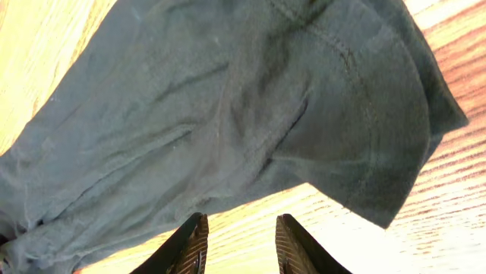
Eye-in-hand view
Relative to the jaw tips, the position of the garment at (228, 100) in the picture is higher.
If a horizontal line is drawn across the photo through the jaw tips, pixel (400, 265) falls below it.
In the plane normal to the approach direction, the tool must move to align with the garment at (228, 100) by 0.8 cm to the left and 2.7 cm up.
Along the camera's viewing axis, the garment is 15.6 cm out.
